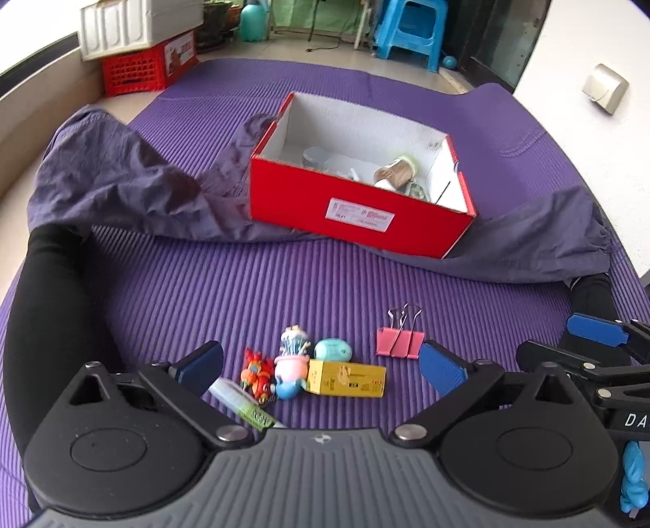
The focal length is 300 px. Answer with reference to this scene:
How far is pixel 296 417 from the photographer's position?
0.920ft

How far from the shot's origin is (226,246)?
0.393 metres

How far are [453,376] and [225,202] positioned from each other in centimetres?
38.6

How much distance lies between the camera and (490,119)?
829 mm

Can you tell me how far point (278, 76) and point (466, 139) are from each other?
612 millimetres

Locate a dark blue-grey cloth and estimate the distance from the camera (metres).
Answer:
(121, 182), 0.321 metres

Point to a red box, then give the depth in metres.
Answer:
(358,211), 0.370 metres

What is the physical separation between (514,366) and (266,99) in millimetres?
789

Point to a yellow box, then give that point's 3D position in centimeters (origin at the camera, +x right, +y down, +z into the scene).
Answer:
(345, 377), at (2.2, 10.1, 27.1)

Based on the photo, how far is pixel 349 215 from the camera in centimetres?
37.8

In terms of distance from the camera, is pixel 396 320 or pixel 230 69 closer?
pixel 396 320

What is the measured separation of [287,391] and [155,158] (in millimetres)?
340

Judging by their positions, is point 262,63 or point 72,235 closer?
point 72,235

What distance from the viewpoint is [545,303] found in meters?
0.423

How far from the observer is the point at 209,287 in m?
0.353

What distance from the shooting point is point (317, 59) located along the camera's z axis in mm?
1047

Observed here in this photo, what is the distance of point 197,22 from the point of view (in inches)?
30.40

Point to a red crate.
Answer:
[142,67]

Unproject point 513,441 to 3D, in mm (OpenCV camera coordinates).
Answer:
(41, 37, 48)

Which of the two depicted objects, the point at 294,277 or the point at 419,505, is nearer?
the point at 419,505

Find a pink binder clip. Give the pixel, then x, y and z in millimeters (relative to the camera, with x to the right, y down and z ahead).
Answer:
[398,342], at (86, 82, 330)

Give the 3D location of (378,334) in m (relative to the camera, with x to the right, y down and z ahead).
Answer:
(0.065, 0.074, 0.343)

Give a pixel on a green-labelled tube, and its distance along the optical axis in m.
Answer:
[248,408], 0.261 m
